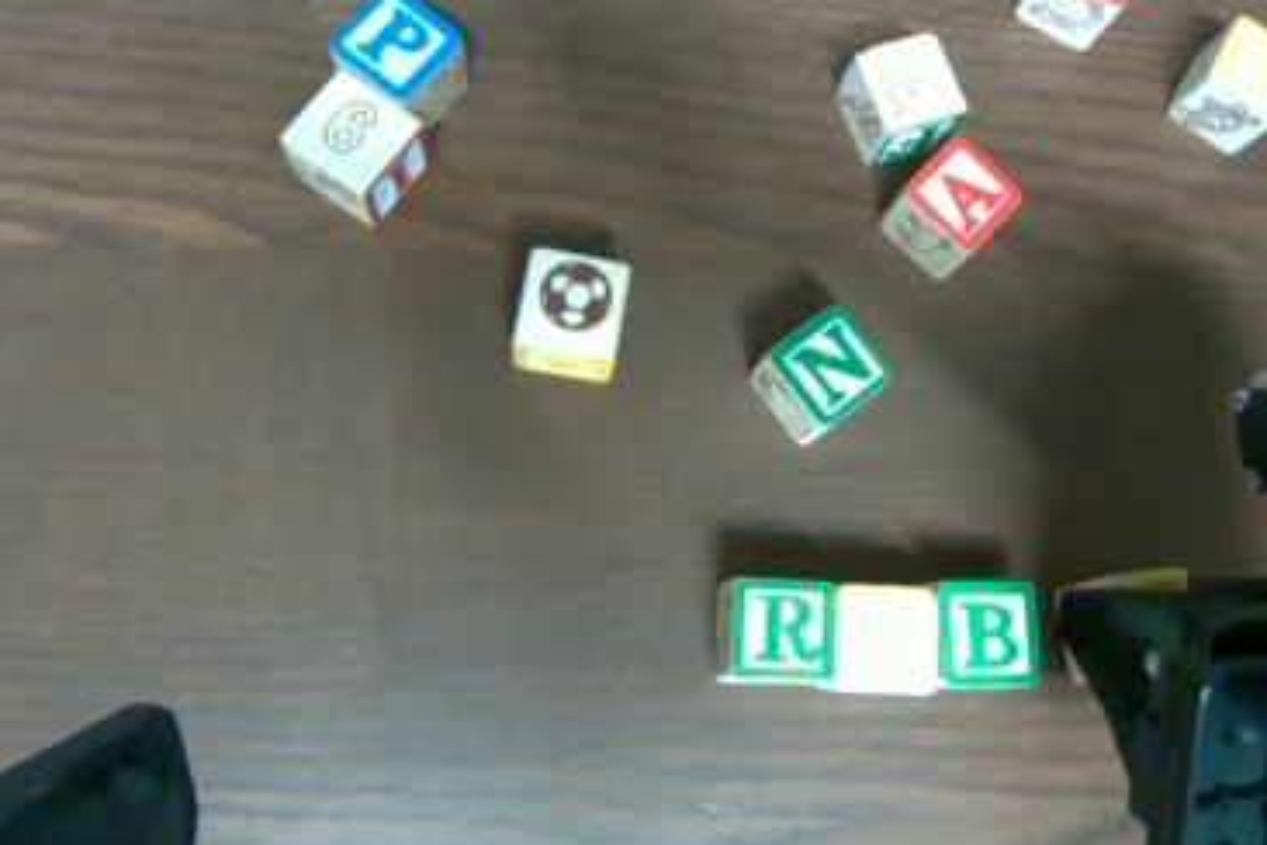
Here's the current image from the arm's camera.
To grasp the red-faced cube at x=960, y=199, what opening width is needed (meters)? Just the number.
0.040
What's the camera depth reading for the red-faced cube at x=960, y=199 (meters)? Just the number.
0.357
